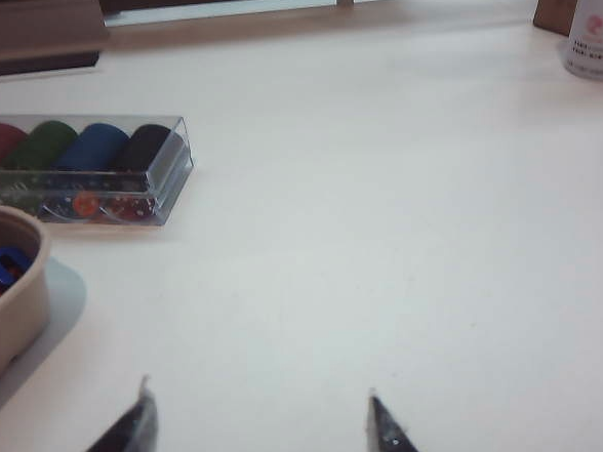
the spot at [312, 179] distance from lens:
347 millimetres
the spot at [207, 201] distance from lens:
334 millimetres
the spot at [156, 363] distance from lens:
235 millimetres
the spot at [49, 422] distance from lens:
214 millimetres
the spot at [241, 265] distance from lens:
283 millimetres
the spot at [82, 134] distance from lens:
339 millimetres
